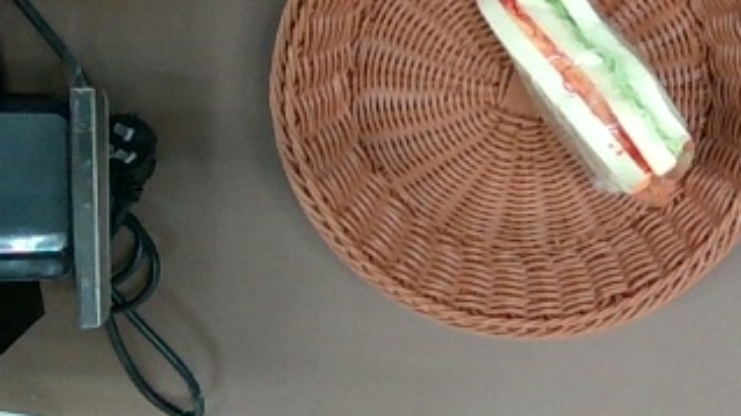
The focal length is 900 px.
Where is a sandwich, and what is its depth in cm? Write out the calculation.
Pixel: (595, 87)
Endpoints: (548, 114), (632, 51)
Apparent size = √((632 − 548)² + (114 − 51)²) = 105 px
Actual size ≈ 5.4 cm
Distance from the camera = focal length × actual size / apparent size = 900 × 5.4 / 105 = 46.3 cm
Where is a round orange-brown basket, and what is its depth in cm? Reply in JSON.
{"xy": [430, 173], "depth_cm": 56.9}
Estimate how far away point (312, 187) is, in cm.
53.4
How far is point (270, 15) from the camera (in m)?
0.552
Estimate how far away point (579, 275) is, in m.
0.571
